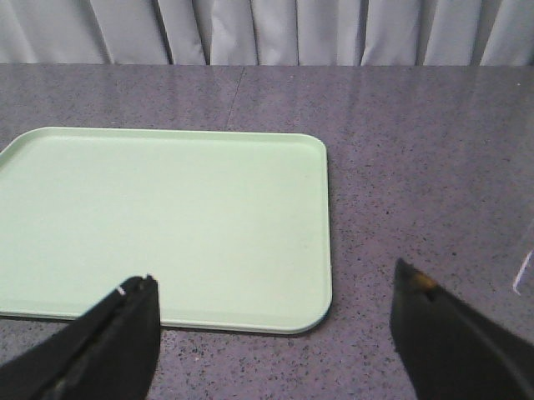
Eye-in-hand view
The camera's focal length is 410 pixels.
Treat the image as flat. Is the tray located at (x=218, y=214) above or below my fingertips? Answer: The tray located at (x=218, y=214) appears above the fingertips in the image.
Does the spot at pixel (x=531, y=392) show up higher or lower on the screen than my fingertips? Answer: The spot at pixel (x=531, y=392) is lower in the photo.
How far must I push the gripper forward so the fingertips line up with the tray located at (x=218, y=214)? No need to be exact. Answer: 27 centimeters from the fingertips.
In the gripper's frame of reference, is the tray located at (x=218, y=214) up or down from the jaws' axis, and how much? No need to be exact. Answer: The gripper should go 9 centimeters down.
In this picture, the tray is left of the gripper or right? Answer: Pretty sure it's left.
